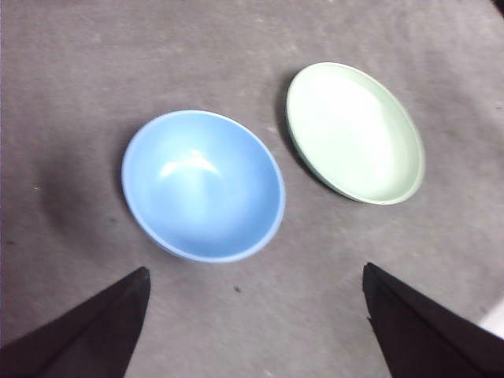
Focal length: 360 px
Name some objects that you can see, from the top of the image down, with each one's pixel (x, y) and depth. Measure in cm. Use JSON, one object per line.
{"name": "light green bowl", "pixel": [348, 128], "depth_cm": 47.4}
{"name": "blue bowl", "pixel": [201, 185], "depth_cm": 34.6}

